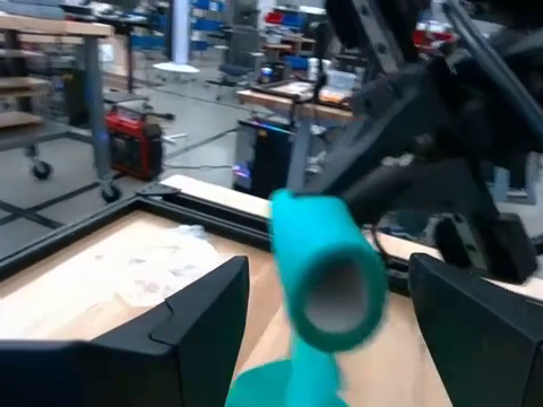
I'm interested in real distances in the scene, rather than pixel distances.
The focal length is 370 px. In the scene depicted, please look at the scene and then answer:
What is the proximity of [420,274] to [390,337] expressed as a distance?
1.325 feet

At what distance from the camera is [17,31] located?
1592 mm

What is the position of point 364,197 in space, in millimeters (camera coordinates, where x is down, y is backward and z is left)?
(-3, -166, -43)

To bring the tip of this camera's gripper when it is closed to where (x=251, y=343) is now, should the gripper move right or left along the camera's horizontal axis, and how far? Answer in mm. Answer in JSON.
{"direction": "left", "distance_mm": 39}

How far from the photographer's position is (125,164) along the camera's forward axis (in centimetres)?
265.7

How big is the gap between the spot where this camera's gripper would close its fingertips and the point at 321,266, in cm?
0.3

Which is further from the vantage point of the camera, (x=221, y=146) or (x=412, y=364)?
(x=221, y=146)

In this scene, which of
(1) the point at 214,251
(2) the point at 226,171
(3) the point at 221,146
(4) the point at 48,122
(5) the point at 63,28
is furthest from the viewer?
(3) the point at 221,146

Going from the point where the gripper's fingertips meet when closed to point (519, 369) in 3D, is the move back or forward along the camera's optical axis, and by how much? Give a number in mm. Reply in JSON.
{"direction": "back", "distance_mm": 50}

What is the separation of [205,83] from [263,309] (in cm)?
515.6

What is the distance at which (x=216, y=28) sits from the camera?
4923 mm

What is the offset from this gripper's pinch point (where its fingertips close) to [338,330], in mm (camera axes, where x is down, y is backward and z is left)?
(21, -7, -5)

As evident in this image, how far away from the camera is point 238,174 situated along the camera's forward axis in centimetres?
264.9

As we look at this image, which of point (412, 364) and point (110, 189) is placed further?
point (110, 189)

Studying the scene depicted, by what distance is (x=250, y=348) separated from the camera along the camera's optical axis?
1.363 ft

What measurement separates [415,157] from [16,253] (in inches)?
20.44

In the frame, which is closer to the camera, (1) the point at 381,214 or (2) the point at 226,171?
(1) the point at 381,214

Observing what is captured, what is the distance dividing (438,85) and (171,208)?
558 millimetres

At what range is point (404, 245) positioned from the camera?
25.74 inches

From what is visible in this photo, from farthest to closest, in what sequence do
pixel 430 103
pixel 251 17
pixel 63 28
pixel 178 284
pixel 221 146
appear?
1. pixel 251 17
2. pixel 221 146
3. pixel 63 28
4. pixel 178 284
5. pixel 430 103

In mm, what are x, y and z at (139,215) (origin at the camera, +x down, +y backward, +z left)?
(21, -655, 229)

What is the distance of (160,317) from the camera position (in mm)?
68

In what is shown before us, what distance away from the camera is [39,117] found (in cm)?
228.4

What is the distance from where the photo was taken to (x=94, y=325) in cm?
42.2

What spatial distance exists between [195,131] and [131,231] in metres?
3.373

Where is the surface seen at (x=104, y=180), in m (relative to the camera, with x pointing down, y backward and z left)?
(-0.143, -2.327, 1.029)

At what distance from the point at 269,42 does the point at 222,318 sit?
17.301 feet
